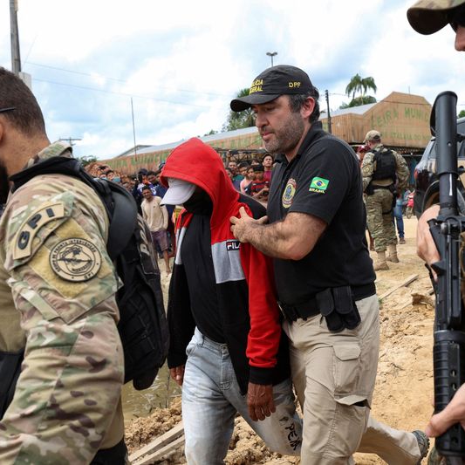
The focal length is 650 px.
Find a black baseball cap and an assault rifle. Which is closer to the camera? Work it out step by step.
Black baseball cap: pixel (274, 86), depth ≈ 185.9 cm
Assault rifle: pixel (449, 277), depth ≈ 121.3 cm
Comparison: 121.3 < 185.9
Answer: assault rifle
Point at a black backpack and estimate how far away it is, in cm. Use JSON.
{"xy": [129, 270], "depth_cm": 132.4}
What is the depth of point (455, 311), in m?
1.19
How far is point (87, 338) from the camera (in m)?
1.06
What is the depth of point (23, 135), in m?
1.34
